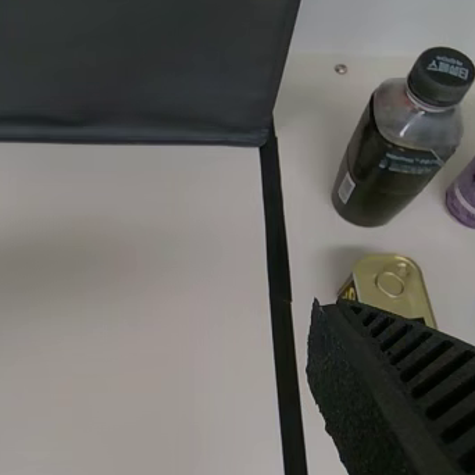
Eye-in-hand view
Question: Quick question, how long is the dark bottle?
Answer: ~16.2 cm

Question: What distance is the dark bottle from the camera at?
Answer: ~39.5 cm

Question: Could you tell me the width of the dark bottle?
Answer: ~7.1 cm

